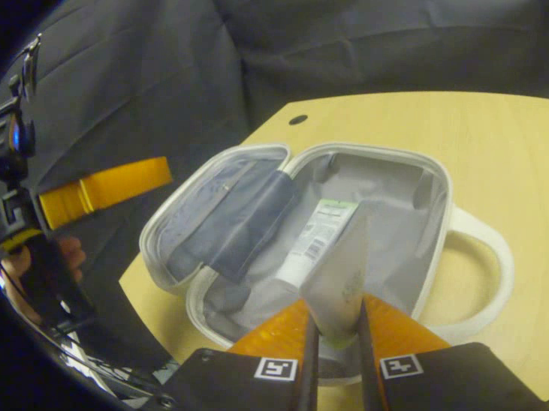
Is the open suitcase at (435, 174) or is pixel (185, 192) the farther one from the camera?
Pixel (185, 192) is further.
Camera-to-pixel (378, 228) range, in inches?
I'd say 10.5 inches.
what depth is pixel (206, 121) at
[inches]
I'd say 40.3 inches.
Which one is more in the foreground, pixel (384, 244) or pixel (155, 145)?
Looks like pixel (384, 244).
In this picture, how far from the camera is pixel (435, 87), in inches?
The camera is 21.5 inches from pixel (435, 87).
Report the depth value at pixel (261, 205). [inches]
11.1 inches.
How much distance lies between the open suitcase at (435, 174) and pixel (261, 205), point to point, in inches?
The distance is about 7.8 inches.
